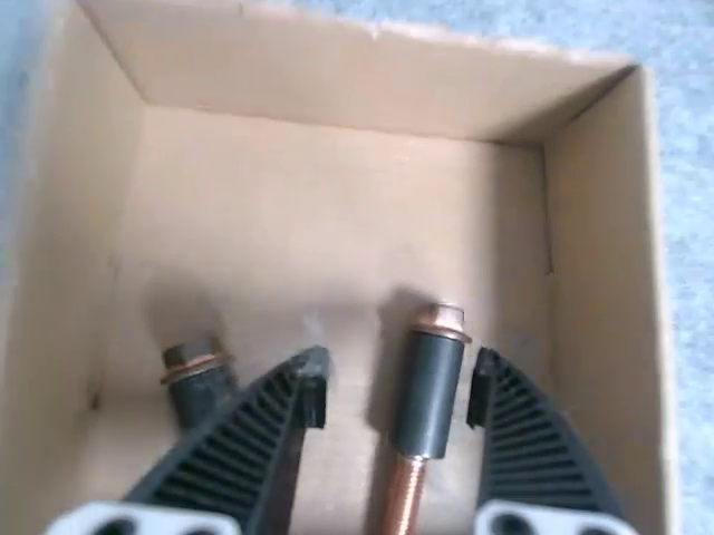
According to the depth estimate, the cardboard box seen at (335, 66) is 143 millimetres from the camera.
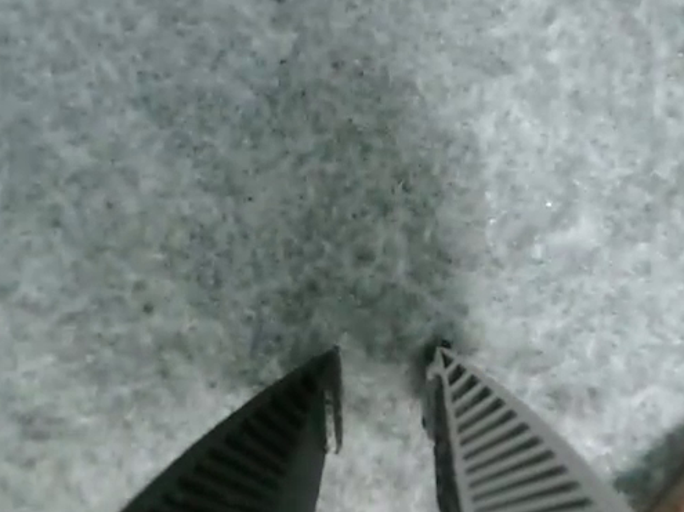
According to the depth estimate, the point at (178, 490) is 91 millimetres from the camera.
